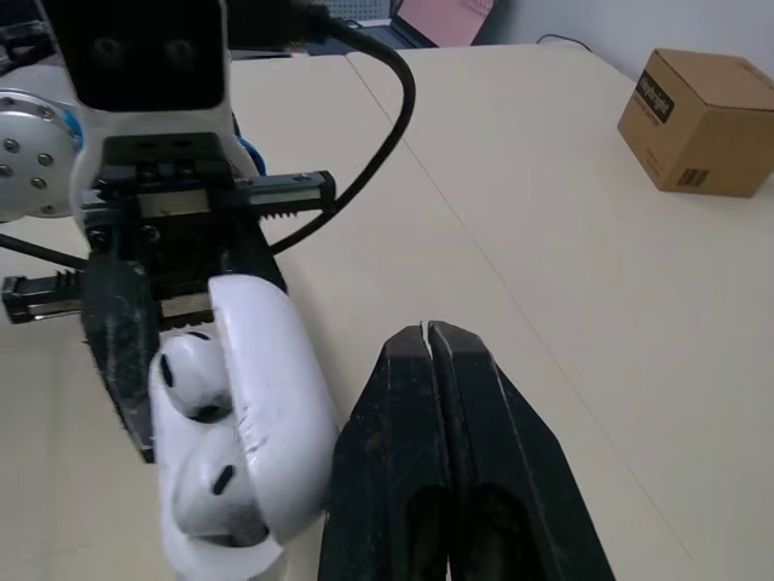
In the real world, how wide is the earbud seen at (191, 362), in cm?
Approximately 1.0 cm.
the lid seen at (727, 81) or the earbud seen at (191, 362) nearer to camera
Closer: the earbud
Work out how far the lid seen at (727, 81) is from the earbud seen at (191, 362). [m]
~0.551 m
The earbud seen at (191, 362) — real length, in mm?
Somewhere around 16 mm.
